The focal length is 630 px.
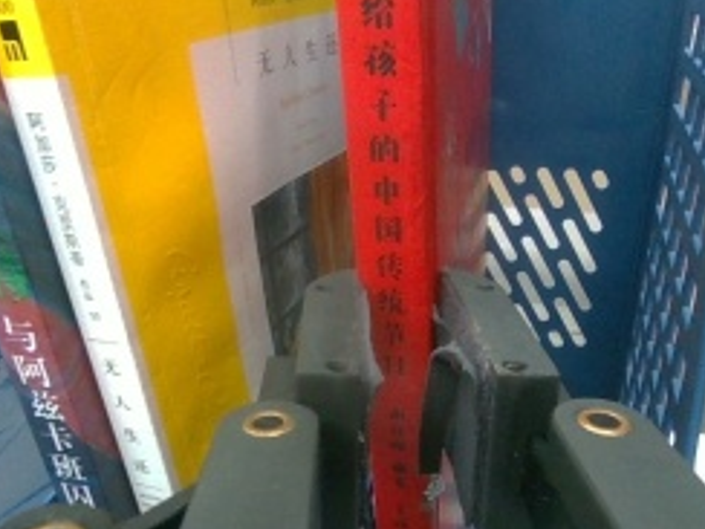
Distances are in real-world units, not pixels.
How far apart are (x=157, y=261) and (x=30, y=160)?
35 millimetres

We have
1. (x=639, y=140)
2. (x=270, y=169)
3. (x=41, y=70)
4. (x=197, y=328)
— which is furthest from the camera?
(x=639, y=140)

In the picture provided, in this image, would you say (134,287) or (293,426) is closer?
(293,426)

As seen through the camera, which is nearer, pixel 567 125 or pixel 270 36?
pixel 270 36

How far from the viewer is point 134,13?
131 millimetres

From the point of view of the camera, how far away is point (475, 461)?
8.0 centimetres

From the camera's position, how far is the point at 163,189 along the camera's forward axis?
14.6 centimetres

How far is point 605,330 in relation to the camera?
11.18 inches

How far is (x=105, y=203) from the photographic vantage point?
13.1cm

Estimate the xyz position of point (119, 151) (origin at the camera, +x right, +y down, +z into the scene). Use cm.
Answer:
(-4.9, -2.4, 13.3)

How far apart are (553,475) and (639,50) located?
0.689 ft

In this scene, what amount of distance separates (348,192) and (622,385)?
147 mm

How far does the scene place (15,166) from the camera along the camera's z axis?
12.5 centimetres

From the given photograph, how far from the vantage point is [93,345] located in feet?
0.48

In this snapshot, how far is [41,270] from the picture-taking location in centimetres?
13.4

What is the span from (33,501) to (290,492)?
227 mm

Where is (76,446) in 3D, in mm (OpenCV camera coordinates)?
(-68, 45, 152)

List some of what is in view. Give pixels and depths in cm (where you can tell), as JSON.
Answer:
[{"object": "yellow book", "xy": [148, 177], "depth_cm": 14.2}, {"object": "red book", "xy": [385, 119]}]
